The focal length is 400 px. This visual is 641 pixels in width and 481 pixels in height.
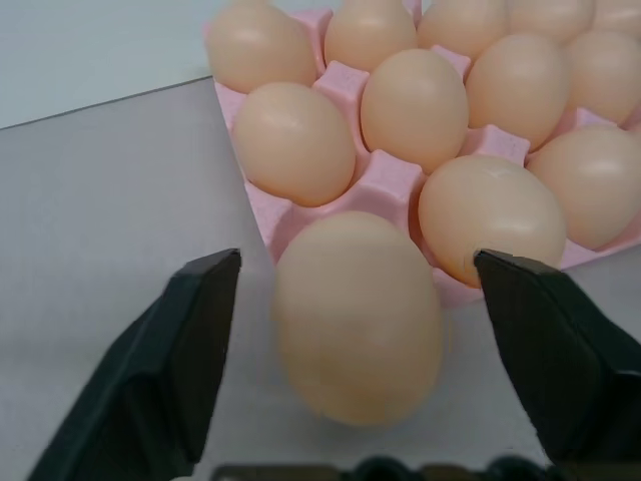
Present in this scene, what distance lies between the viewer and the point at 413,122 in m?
0.13

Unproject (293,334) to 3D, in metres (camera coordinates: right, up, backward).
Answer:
(-0.006, -0.020, -0.087)

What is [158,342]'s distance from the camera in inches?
2.49

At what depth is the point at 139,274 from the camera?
0.14 m

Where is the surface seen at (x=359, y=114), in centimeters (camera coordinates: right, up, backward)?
(1.4, 4.7, -14.5)

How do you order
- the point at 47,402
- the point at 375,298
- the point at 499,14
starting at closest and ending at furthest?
the point at 375,298 < the point at 47,402 < the point at 499,14

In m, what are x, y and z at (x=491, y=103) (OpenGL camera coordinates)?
(0.064, 0.051, -0.147)

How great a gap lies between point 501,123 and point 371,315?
0.10m

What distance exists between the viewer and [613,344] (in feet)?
0.20

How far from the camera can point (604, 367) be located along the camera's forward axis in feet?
0.20

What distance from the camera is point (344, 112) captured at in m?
0.14

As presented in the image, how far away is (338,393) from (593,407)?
0.05 meters

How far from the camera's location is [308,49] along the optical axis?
148 mm

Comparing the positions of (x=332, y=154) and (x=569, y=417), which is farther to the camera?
(x=332, y=154)

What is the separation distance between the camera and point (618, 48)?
6.15 inches

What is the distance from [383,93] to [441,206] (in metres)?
0.04

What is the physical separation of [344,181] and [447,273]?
1.74 inches

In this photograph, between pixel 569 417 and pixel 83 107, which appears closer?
pixel 569 417

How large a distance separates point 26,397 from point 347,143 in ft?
0.41

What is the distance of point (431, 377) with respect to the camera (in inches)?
3.60

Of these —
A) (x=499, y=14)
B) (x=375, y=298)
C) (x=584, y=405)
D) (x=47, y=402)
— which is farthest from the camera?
(x=499, y=14)

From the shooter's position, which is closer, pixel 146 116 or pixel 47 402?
pixel 47 402

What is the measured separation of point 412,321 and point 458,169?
5.9 centimetres
